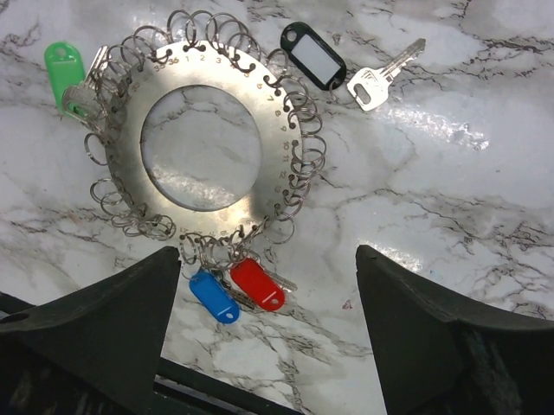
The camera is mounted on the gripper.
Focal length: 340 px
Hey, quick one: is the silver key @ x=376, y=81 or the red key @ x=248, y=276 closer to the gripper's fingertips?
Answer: The red key.
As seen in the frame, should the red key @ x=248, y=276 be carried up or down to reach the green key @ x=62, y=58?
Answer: Up.
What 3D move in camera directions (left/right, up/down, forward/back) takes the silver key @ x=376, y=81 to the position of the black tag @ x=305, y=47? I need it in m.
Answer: 0.045 m left; 0.021 m up; 0.002 m back.
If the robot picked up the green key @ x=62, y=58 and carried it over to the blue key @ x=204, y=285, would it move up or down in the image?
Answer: Down.
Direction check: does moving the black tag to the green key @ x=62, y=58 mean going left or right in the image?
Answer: Left.
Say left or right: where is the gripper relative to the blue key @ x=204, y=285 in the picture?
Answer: Right.
